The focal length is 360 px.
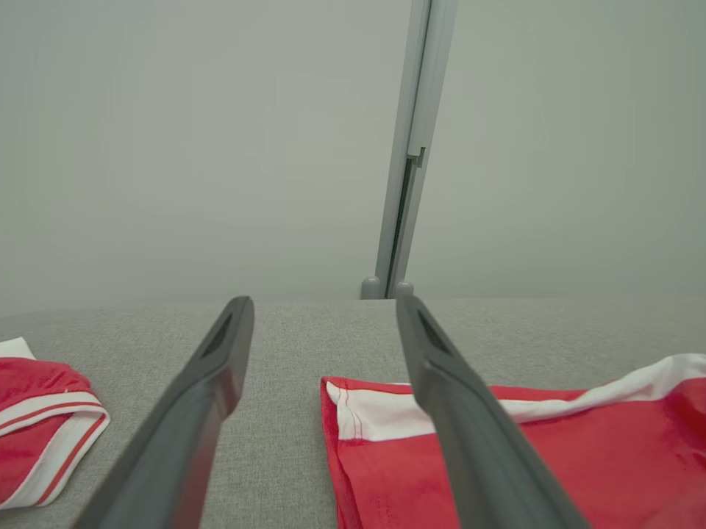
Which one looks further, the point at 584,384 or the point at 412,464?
the point at 584,384

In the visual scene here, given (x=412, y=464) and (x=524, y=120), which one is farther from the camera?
(x=524, y=120)

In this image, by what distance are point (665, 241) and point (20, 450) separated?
1.095m

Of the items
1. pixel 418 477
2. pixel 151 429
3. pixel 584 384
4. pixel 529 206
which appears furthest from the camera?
pixel 529 206

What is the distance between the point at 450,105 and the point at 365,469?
1.965ft

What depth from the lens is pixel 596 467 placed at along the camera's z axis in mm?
209

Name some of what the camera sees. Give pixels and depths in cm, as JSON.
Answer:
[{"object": "shorts", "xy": [598, 455], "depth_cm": 21.6}]

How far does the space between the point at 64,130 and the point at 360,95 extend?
478mm

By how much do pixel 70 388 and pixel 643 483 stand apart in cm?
35.6

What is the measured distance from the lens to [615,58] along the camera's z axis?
635mm

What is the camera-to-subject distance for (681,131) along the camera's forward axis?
2.328 ft

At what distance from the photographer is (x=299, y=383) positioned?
11.04 inches

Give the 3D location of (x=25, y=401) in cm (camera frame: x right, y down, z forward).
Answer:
(-20.0, 8.4, 20.0)

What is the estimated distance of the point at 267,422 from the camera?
24.3 centimetres

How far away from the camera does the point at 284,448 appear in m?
0.225

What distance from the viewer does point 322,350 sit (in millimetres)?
325

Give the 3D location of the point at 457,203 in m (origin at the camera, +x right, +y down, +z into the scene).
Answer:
(0.199, -0.116, 0.711)

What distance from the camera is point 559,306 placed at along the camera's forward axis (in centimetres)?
46.2
